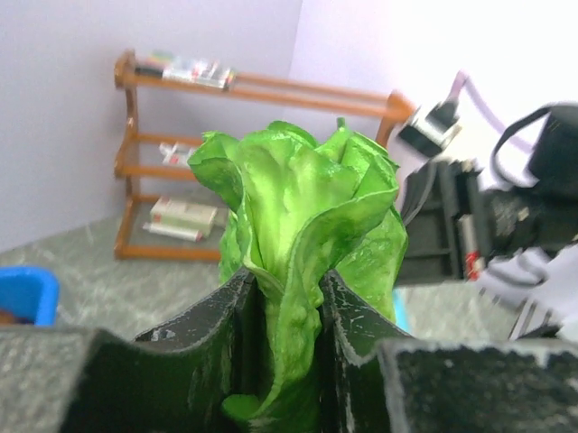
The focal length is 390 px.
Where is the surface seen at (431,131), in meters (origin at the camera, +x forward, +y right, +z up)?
(0.340, 0.126, 0.076)

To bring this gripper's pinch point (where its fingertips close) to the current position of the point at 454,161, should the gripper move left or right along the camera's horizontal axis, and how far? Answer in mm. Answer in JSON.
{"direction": "right", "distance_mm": 135}

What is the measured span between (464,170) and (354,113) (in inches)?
15.98

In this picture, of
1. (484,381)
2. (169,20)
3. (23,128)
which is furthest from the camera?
(169,20)

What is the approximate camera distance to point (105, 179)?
2.401 feet

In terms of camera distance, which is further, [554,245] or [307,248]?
[554,245]

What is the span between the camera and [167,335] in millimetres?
77

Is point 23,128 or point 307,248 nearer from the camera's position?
point 307,248

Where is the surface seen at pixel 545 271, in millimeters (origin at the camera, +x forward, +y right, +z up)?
(738, 505, -110)

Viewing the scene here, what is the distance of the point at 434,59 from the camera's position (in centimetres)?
73.4

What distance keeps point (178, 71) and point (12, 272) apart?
35.8cm

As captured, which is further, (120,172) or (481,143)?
(481,143)

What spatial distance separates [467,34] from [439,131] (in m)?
0.469

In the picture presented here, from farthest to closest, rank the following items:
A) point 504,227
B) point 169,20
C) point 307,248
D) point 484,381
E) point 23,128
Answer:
point 169,20 > point 23,128 > point 504,227 > point 307,248 > point 484,381

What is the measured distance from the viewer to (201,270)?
69.2 cm

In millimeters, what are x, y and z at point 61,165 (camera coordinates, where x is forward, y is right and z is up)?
(662, -376, 85)

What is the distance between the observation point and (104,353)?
0.035 meters

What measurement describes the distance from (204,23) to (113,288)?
50.1cm

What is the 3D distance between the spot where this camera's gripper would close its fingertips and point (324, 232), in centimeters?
3.7

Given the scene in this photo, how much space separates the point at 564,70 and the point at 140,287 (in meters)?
0.772

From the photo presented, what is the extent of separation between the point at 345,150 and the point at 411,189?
219 millimetres

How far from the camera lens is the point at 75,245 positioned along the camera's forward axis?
0.691 meters

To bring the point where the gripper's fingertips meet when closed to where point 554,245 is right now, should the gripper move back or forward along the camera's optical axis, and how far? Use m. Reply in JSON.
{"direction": "forward", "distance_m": 0.174}

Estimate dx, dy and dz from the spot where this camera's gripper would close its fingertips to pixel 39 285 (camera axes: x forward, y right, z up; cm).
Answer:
(31.1, -28.9, -6.1)

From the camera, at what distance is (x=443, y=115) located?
33.2 centimetres

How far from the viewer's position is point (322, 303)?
100 millimetres

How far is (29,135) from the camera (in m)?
0.605
